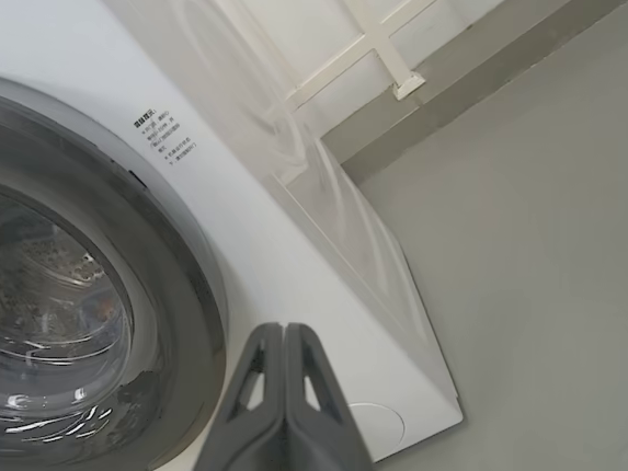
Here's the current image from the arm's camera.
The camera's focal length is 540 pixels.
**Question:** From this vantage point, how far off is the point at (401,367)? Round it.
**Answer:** 0.54 m

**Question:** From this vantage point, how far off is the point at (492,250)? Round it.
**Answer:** 0.79 m

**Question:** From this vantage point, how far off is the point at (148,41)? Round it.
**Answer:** 0.39 m

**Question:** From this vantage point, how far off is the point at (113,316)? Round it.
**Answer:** 0.50 m

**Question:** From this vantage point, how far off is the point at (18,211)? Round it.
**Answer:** 0.43 m

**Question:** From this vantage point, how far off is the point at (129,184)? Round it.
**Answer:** 0.38 m

